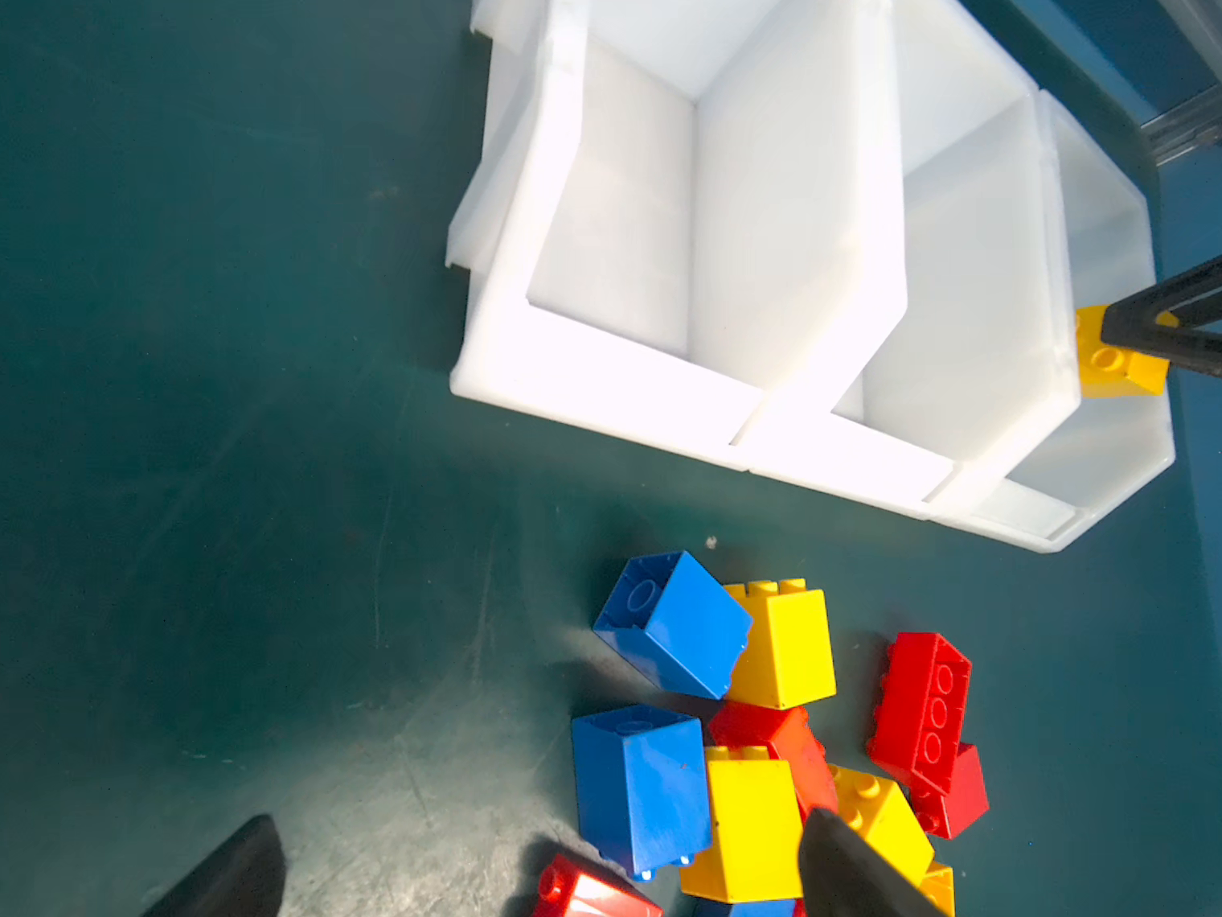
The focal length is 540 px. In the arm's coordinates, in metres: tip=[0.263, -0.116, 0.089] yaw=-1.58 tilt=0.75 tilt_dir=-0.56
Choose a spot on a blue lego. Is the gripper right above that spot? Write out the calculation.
Blue lego: pixel (674, 623)
Spot straight below the gripper: (418, 723)
Gap right in the image ≈ 0.076 m
Gap up in the image ≈ 0.027 m
Image right, in the arm's axes = (cos(yaw), sin(yaw)) = (cos(-1.58), sin(-1.58)) = (-0.009, -1.000)
Image up, in the arm's axes = (-sin(yaw), cos(yaw)) = (1.000, -0.009)
Move = gap right × image right + gap up × image up = 0.076 × (-0.009, -1.000) + 0.027 × (1.000, -0.009) = (0.026, -0.076) m
New position = tip + move = (0.263, -0.116) + (0.026, -0.076) = (0.289, -0.192) m
Distance to move = √(0.026² + (-0.076)²) = 0.080 m
Lined up (within 0.02 m)? 0.080 ≥ 0.02, so no
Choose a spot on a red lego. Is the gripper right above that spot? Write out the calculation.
Red lego: pixel (921, 710)
Spot straight below the gripper: (418, 723)
Gap right in the image ≈ 0.229 m
Gap up in the image ≈ -0.013 m (measured in the arm's xy plane; from this camera angle, the point appears above the landing spot)
Image right, in the arm's axes = (cos(yaw), sin(yaw)) = (cos(-1.58), sin(-1.58)) = (-0.009, -1.000)
Image up, in the arm's axes = (-sin(yaw), cos(yaw)) = (1.000, -0.009)
Move = gap right × image right + gap up × image up = 0.229 × (-0.009, -1.000) + (-0.013) × (1.000, -0.009) = (-0.015, -0.229) m
New position = tip + move = (0.263, -0.116) + (-0.015, -0.229) = (0.248, -0.345) m
Distance to move = √((-0.015)² + (-0.229)²) = 0.229 m
Lined up (within 0.02 m)? 0.229 ≥ 0.02, so no
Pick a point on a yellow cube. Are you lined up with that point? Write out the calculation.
Yellow cube: pixel (750, 865)
Spot straight below the gripper: (418, 723)
Gap right in the image ≈ 0.099 m
Gap up in the image ≈ -0.044 m
Image right, in the arm's axes = (cos(yaw), sin(yaw)) = (cos(-1.58), sin(-1.58)) = (-0.009, -1.000)
Image up, in the arm's axes = (-sin(yaw), cos(yaw)) = (1.000, -0.009)
Move = gap right × image right + gap up × image up = 0.099 × (-0.009, -1.000) + (-0.044) × (1.000, -0.009) = (-0.045, -0.099) m
New position = tip + move = (0.263, -0.116) + (-0.045, -0.099) = (0.218, -0.215) m
Distance to move = √((-0.045)² + (-0.099)²) = 0.109 m
Lined up (within 0.02 m)? 0.109 ≥ 0.02, so no
